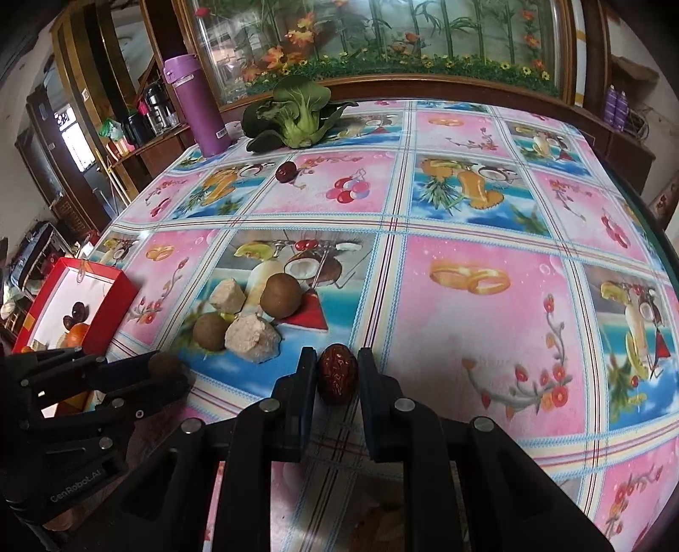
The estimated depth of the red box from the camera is 7in.
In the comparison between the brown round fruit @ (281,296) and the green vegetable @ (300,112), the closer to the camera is the brown round fruit.
